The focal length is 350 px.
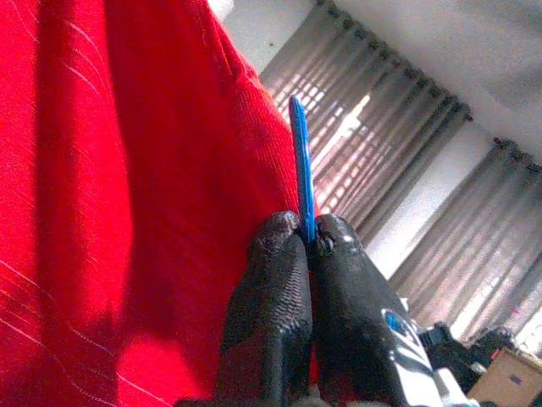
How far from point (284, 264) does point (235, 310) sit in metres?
0.013

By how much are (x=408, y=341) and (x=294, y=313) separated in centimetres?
2.0

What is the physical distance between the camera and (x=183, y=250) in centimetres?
11.9

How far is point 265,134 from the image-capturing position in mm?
110

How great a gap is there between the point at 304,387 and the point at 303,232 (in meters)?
0.036

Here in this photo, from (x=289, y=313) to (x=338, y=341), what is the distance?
10 mm

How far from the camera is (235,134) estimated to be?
0.395 ft

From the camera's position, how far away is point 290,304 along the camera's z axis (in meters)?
0.061

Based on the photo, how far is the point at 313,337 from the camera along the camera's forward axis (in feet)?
0.213

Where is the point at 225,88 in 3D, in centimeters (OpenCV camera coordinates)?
(-1.8, -4.3, 12.7)

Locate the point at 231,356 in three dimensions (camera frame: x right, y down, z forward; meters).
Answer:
(-0.008, 0.027, 0.061)

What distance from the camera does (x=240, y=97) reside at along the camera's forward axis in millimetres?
122

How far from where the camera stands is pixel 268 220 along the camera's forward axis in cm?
8.8

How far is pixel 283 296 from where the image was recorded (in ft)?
0.203

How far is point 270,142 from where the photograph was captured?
0.108 m

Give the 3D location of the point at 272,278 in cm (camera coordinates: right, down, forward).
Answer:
(0.0, 1.4, 6.5)

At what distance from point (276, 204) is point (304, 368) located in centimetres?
5.3
